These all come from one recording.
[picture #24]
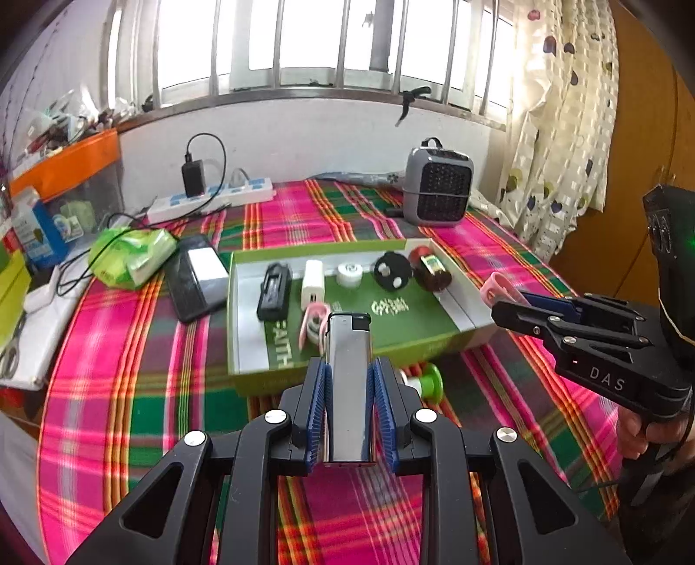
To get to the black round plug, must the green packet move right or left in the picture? right
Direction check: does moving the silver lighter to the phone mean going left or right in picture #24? left
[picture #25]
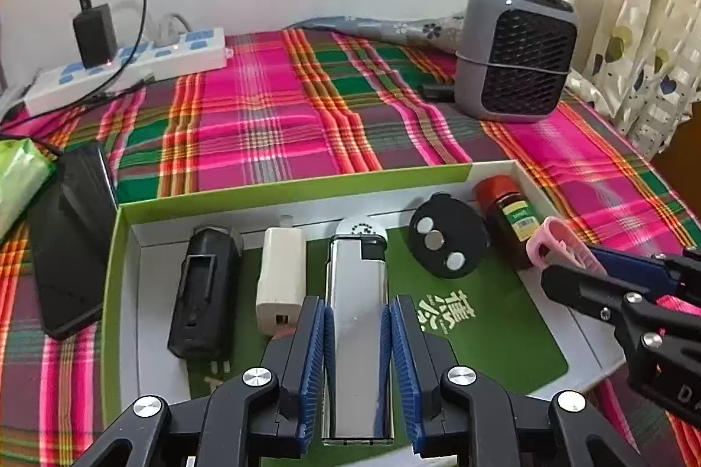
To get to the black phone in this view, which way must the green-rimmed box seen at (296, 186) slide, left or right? left
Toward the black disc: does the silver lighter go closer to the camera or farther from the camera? farther
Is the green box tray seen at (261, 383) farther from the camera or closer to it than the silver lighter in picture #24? farther
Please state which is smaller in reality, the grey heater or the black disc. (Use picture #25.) the black disc
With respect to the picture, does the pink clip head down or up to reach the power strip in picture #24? up
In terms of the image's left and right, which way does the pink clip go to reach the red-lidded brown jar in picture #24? right
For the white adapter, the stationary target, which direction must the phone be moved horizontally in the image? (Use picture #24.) right
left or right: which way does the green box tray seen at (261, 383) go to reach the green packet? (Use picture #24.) left
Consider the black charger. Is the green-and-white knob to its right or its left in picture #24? right
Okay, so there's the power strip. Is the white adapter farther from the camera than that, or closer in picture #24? closer
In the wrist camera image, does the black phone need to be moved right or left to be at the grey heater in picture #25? right
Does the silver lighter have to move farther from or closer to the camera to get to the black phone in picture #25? farther
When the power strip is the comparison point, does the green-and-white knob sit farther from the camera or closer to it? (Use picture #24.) closer
